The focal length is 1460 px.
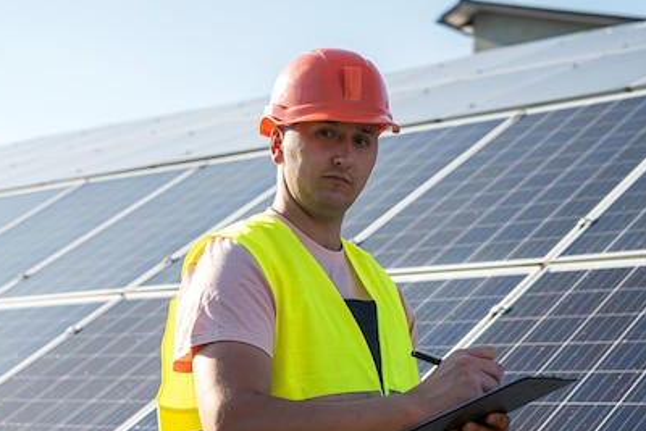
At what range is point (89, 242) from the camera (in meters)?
10.0

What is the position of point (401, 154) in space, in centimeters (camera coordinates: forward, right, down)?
(940, 50, -39)

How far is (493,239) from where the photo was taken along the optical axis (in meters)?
7.30

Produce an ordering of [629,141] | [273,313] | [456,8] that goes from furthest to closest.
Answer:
1. [456,8]
2. [629,141]
3. [273,313]

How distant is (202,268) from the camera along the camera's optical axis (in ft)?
10.5

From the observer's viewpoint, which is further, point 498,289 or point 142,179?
point 142,179

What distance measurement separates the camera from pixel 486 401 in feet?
10.0

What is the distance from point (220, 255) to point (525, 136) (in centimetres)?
571

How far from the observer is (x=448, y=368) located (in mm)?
3085

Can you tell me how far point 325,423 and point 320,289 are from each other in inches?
16.6

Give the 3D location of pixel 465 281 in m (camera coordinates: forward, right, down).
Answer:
(6.94, 0.68, 0.32)

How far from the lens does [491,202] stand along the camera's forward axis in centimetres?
781

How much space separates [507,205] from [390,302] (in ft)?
13.6

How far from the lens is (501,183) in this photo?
8.04 metres

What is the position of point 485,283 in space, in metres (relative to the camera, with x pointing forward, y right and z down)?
(6.85, 0.76, 0.32)

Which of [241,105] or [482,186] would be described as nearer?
[482,186]

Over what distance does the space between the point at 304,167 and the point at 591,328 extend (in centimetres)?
300

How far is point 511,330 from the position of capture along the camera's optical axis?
247 inches

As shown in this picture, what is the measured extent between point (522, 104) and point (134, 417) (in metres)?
3.76

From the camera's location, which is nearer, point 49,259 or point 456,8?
point 49,259

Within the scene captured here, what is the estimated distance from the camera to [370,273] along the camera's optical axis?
359cm

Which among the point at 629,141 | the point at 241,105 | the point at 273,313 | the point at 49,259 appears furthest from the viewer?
the point at 241,105

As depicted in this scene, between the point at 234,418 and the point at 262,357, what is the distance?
178mm
